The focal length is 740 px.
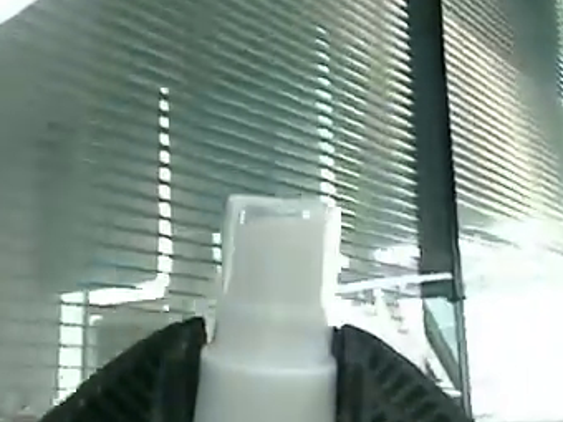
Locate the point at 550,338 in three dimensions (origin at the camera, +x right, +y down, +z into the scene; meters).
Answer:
(0.612, 0.290, 1.688)

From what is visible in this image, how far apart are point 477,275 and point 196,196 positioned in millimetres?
739

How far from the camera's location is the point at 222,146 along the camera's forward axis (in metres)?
1.069

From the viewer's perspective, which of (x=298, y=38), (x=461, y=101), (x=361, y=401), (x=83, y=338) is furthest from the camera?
(x=461, y=101)

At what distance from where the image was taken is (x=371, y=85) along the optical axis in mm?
1372

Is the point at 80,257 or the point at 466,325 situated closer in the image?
the point at 80,257

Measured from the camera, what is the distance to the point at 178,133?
3.331 ft

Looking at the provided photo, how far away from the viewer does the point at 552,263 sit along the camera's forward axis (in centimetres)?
176.6

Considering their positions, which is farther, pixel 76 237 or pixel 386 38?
pixel 386 38

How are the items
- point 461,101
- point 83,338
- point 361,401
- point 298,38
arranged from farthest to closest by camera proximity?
point 461,101, point 298,38, point 83,338, point 361,401

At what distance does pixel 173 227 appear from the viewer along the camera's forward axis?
97.4cm

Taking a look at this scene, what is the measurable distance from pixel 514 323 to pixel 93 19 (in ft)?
3.573

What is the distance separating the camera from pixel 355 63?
1344mm

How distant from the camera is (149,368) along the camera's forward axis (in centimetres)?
11.5

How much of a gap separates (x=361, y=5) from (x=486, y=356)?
28.65 inches

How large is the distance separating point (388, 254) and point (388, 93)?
0.311 m

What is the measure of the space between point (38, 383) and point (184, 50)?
19.45 inches

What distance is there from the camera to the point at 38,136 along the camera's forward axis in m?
0.864

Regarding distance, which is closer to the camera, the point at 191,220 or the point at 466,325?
the point at 191,220

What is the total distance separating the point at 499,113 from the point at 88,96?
108.7 centimetres

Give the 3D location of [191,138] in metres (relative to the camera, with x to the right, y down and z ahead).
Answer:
(-0.124, -0.100, 1.028)

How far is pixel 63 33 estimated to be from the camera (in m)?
0.911

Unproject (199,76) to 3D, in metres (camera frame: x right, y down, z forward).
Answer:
(-0.116, -0.190, 1.063)
